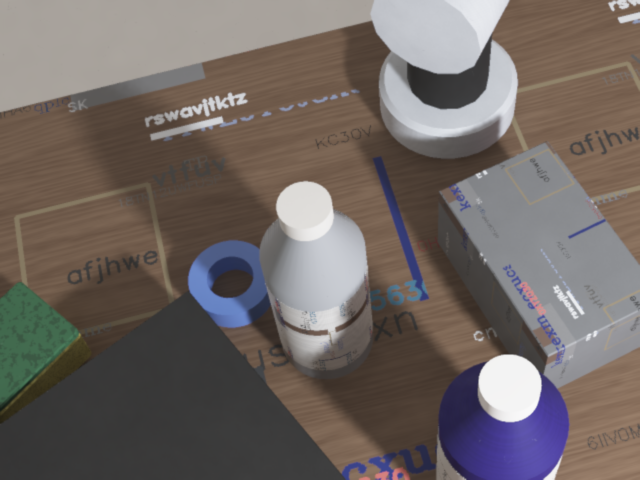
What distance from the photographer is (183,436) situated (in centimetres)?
66.1

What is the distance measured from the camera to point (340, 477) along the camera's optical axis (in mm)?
641

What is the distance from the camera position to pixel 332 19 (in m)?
2.051

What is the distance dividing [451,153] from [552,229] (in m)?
0.128

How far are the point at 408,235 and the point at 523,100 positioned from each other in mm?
144

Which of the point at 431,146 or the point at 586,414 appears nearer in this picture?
the point at 586,414

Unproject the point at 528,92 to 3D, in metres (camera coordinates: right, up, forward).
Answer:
(0.156, 0.111, 0.827)

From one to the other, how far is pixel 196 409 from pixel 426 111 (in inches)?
10.65

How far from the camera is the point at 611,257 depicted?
2.223 ft

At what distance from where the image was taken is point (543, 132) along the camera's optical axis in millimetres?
808

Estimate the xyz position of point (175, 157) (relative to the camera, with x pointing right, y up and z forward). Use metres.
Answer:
(-0.108, 0.062, 0.824)

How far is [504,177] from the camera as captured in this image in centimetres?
71.2

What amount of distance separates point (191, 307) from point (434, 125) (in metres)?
0.217

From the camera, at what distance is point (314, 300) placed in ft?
2.053

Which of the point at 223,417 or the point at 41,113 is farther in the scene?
the point at 41,113

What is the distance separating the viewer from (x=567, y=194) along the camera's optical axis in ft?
2.304

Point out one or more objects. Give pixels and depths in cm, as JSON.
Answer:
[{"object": "bottle", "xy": [317, 283], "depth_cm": 61.9}]
